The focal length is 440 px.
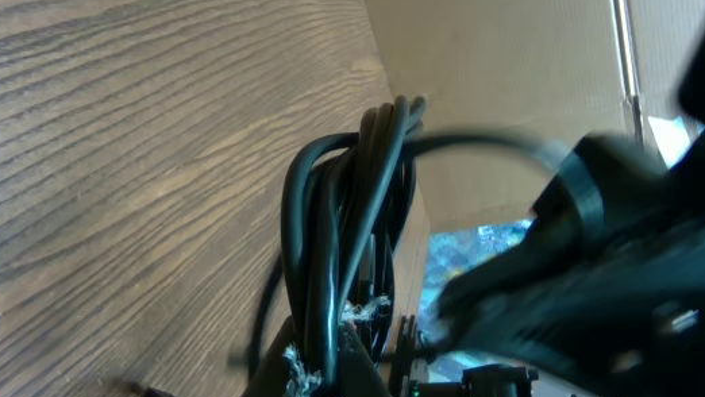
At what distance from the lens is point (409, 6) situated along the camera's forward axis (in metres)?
0.863

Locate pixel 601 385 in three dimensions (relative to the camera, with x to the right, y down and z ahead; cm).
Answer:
(8.0, 6.0, 14.7)

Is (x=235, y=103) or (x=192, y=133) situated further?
(x=235, y=103)

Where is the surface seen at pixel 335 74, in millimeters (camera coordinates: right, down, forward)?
(-24, -173, 608)

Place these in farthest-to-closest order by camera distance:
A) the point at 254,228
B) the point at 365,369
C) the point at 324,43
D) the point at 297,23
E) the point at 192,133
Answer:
the point at 324,43, the point at 297,23, the point at 254,228, the point at 192,133, the point at 365,369

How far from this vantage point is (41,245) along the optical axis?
0.597ft

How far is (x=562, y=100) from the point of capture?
0.879 m

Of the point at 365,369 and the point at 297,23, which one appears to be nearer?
the point at 365,369

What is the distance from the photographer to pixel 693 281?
0.123 meters

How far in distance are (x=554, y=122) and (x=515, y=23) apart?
0.212 metres

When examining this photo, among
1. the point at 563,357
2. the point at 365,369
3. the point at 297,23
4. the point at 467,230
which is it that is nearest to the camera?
the point at 365,369

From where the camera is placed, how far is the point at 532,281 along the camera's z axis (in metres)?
0.127

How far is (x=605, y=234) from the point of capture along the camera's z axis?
137 millimetres

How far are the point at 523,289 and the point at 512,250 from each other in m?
0.013

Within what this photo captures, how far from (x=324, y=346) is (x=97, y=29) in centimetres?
24.1

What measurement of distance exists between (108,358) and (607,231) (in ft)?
0.702

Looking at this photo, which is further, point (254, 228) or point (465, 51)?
point (465, 51)

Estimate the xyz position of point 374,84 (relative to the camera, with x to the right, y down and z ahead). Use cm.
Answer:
(4.0, -21.2, 81.2)

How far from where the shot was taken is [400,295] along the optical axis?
68.8 cm

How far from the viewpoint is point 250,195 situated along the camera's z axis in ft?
1.138

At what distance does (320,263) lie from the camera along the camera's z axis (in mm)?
78

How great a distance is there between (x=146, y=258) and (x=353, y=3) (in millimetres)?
683

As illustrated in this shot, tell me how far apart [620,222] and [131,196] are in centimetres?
22.5
